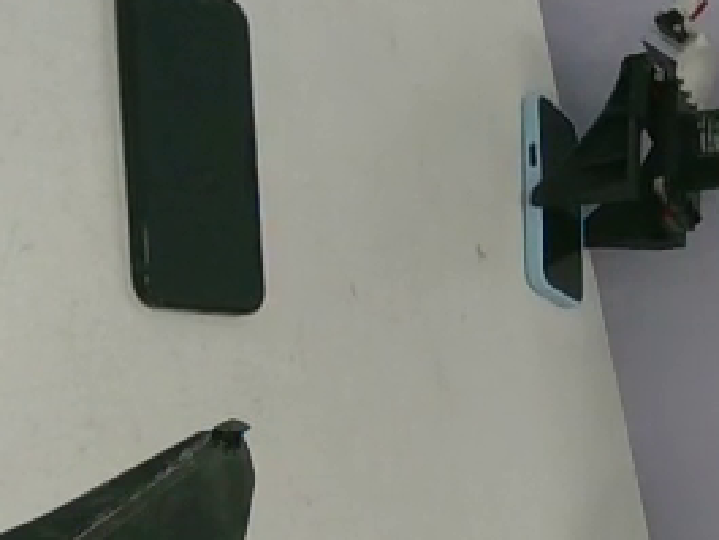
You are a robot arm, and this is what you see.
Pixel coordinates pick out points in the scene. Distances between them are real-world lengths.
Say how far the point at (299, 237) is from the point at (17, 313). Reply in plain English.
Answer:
Straight line: 16.8 cm.
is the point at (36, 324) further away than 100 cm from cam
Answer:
no
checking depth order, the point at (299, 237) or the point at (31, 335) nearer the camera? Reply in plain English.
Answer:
That would be the point at (31, 335).
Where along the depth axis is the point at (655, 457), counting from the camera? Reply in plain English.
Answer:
Roughly 87.0 cm.
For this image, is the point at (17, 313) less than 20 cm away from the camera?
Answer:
no
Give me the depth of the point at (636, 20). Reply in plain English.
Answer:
84.1 cm, roughly.
